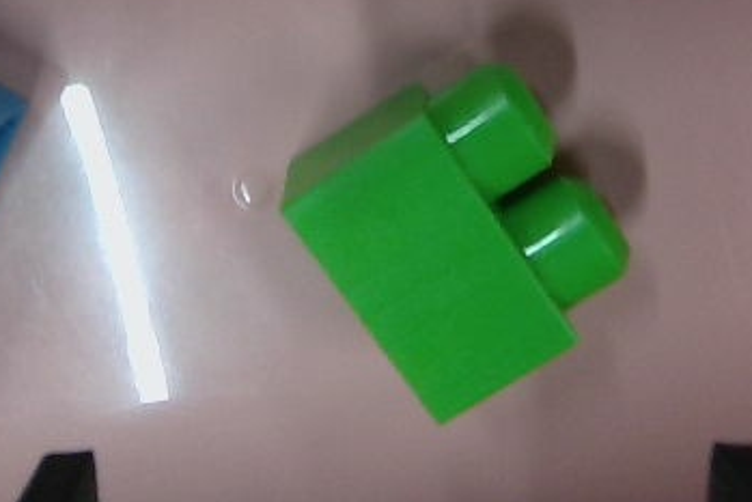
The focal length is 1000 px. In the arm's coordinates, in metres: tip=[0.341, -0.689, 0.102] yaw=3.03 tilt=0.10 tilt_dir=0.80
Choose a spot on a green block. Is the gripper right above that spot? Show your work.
Green block: pixel (432, 210)
Spot straight below the gripper: (393, 312)
Error right in the picture ≈ 0.008 m
Error up in the picture ≈ 0.023 m
Picture right, in the arm's axes = (cos(yaw), sin(yaw)) = (cos(3.03), sin(3.03)) = (-0.994, 0.111)
Picture up, in the arm's axes = (-sin(yaw), cos(yaw)) = (-0.111, -0.994)
Move = error right × picture right + error up × picture up = 0.008 × (-0.994, 0.111) + 0.023 × (-0.111, -0.994) = (-0.011, -0.022) m
New position = tip + move = (0.341, -0.689) + (-0.011, -0.022) = (0.330, -0.711) m
Length of the move = √((-0.011)² + (-0.022)²) = 0.025 m
Lined up (within 0.02 m)? 0.025 ≥ 0.02, so no
